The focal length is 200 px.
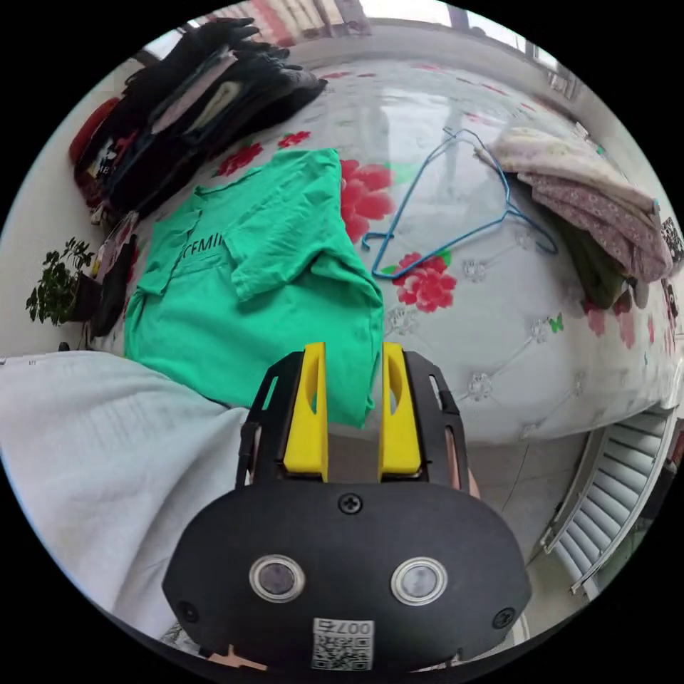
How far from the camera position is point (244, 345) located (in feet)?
0.848

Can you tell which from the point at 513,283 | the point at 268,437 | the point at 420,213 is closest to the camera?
the point at 268,437

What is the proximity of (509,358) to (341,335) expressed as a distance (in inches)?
8.34

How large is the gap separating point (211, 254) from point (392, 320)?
1.152ft

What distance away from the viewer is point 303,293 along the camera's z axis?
24.9 cm

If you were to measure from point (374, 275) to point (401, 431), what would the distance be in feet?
0.702

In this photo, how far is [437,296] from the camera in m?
0.224

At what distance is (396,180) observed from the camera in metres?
0.247

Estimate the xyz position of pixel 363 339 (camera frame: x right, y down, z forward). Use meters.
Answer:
(0.025, -0.010, 0.221)

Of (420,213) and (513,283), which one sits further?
(420,213)

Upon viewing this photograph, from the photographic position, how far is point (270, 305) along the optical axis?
10.05 inches

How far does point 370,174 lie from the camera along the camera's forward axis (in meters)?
0.258

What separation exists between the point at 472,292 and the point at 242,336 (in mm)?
308

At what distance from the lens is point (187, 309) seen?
299mm

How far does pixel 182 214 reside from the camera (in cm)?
34.5

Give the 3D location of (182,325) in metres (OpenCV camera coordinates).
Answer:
(-0.290, -0.041, 0.298)

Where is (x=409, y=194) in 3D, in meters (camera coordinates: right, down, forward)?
(0.103, -0.231, 0.241)

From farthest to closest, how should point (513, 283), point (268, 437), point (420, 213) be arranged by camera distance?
point (420, 213)
point (513, 283)
point (268, 437)

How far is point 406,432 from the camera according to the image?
0.219 ft

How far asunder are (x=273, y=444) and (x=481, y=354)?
0.240m

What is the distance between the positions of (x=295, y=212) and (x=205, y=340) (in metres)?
0.236

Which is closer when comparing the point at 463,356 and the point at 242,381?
the point at 463,356

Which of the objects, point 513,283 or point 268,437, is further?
point 513,283
